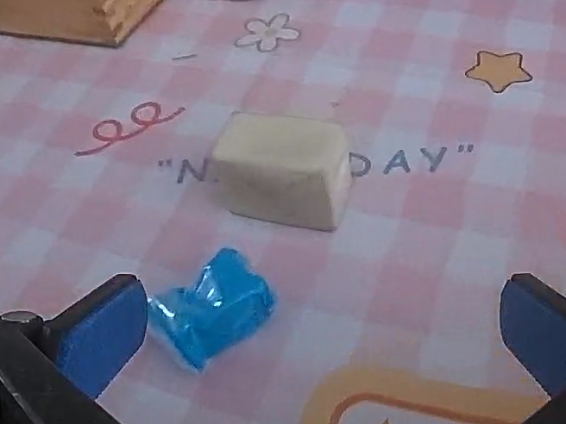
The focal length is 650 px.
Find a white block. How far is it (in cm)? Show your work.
Location: (280, 168)
Edges: (272, 220), (288, 116)
Size in the image = √((288 − 272)² + (220 − 116)²) = 105 px
Physical size ≈ 4.7 cm
Depth = focal length × physical size ÷ size in the image = 650 × 4.7 ÷ 105 = 29.1 cm
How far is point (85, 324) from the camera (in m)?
0.10
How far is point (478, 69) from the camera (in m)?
0.35
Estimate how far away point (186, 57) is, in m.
0.39
